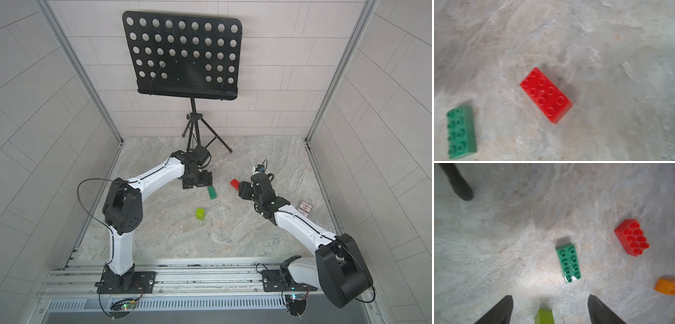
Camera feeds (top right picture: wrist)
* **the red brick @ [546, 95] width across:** 3.1 centimetres.
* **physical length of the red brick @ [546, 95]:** 6.5 centimetres.
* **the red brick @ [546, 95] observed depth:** 21.8 centimetres.
